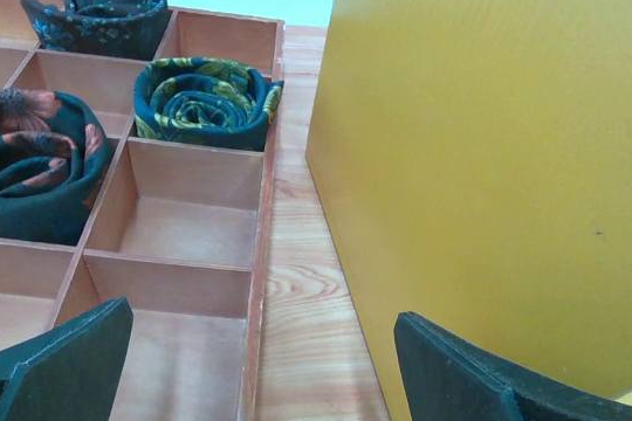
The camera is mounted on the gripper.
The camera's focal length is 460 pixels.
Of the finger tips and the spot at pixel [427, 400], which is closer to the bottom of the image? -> the spot at pixel [427, 400]
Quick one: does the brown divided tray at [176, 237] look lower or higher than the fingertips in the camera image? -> higher
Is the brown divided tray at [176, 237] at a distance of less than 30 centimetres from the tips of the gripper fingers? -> yes
